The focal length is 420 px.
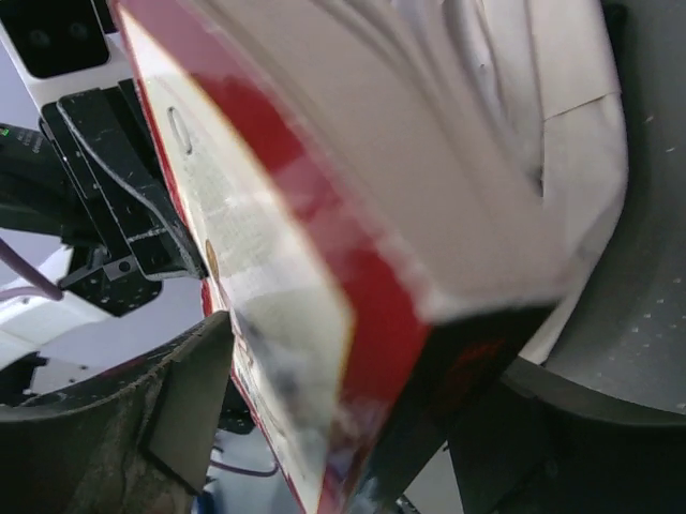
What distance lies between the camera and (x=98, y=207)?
23.1 centimetres

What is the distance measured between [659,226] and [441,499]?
28.8 centimetres

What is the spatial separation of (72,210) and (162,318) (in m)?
0.59

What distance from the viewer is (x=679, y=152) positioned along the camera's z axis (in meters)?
0.26

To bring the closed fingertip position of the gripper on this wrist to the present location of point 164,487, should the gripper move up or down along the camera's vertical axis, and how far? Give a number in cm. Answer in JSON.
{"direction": "down", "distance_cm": 2.8}

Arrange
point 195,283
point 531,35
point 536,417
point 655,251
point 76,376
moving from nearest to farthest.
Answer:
point 536,417, point 655,251, point 531,35, point 76,376, point 195,283

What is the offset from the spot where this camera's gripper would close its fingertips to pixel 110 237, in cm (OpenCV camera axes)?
(-12.9, -3.4, 9.0)

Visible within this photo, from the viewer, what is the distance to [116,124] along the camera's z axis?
0.675 feet

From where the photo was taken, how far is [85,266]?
1.102 feet

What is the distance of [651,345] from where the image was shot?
10.21 inches

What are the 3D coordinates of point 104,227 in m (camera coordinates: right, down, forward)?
(-0.135, -0.019, 0.236)

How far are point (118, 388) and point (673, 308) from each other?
299 millimetres

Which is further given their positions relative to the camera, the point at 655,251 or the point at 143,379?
the point at 655,251

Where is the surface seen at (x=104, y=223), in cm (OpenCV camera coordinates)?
(-13.5, -2.1, 23.6)

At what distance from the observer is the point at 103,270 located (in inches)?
12.80

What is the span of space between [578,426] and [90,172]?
0.786 feet

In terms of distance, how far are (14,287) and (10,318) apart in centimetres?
2.9

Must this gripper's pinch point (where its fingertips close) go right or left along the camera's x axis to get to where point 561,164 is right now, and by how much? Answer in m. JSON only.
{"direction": "right", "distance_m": 0.149}

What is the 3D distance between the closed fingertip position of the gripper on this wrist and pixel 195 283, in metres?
0.76

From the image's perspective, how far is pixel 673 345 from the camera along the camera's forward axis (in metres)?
0.25

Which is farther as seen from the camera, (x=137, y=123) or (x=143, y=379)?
(x=137, y=123)

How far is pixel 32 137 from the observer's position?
268 millimetres

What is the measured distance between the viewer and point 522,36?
322 mm

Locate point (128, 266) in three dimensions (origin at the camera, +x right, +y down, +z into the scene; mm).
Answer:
(-166, 4, 322)

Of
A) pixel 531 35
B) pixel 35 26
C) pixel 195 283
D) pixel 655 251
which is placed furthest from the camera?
pixel 195 283

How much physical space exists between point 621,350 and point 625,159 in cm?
12.4
